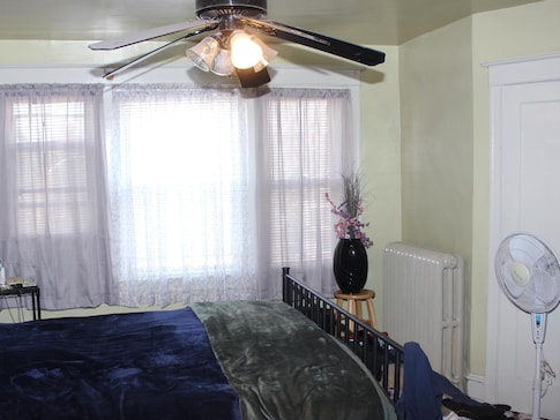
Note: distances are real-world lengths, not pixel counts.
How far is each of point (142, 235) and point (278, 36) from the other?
89.6 inches

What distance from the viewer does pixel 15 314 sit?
416 centimetres

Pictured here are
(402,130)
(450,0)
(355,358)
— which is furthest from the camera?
(402,130)

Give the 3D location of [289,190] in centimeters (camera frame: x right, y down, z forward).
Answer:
(7, -15, 452)

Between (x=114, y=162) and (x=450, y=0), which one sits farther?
(x=114, y=162)

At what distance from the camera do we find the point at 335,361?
2.52 meters

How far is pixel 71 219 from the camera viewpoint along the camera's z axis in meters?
4.13

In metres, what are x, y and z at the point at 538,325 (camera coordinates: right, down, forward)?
(1.39, 0.63, 3.26)

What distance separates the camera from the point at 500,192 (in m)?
3.73

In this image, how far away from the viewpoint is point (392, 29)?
4.09 m

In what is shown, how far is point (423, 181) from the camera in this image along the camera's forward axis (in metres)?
4.44

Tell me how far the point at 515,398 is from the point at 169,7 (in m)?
3.17

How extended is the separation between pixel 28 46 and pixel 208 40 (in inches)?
87.9

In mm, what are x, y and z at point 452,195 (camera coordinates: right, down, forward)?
(1164, -98, 4061)

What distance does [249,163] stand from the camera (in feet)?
14.6

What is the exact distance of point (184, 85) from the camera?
14.1 ft

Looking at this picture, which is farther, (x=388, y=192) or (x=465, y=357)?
(x=388, y=192)

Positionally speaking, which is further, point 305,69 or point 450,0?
point 305,69

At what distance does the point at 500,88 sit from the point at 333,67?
52.8 inches

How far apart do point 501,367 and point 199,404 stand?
233 cm

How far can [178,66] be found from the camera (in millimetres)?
4295

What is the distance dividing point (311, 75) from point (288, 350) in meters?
2.52

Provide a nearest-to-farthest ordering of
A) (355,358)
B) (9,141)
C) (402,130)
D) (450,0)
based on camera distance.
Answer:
1. (355,358)
2. (450,0)
3. (9,141)
4. (402,130)
